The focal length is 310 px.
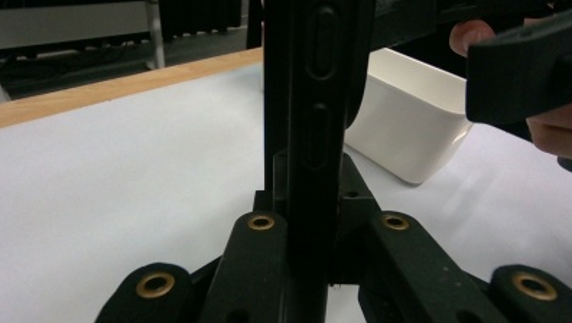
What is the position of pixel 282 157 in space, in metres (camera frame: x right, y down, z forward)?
(-0.001, -0.001, 0.093)

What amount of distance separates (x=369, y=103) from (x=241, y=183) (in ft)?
0.51

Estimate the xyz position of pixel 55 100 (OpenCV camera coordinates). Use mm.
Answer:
(-307, -82, 409)

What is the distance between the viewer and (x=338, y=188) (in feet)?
0.24

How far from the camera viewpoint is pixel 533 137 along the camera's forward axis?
0.562 ft

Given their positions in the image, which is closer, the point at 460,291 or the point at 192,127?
the point at 460,291

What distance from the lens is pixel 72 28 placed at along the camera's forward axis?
141.5 cm

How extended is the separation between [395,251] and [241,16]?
2.70 metres

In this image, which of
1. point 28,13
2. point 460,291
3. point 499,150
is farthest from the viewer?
point 28,13

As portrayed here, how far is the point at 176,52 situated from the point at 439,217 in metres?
2.18

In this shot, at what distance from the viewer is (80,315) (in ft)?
0.63

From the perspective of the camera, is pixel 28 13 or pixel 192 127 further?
pixel 28 13

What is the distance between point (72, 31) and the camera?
1423 mm

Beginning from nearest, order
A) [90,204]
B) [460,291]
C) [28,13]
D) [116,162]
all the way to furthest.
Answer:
[460,291] → [90,204] → [116,162] → [28,13]

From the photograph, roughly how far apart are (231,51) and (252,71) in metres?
1.93

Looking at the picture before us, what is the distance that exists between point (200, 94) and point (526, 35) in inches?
15.78

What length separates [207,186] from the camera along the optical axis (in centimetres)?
29.4

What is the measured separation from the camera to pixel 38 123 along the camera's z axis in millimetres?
335

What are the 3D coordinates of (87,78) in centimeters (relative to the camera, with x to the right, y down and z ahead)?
(-107.6, -45.0, 167.1)

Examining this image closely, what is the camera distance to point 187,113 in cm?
38.8

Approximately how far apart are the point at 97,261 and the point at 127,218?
42 millimetres

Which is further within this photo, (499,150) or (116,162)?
(499,150)

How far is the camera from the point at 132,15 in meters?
1.57
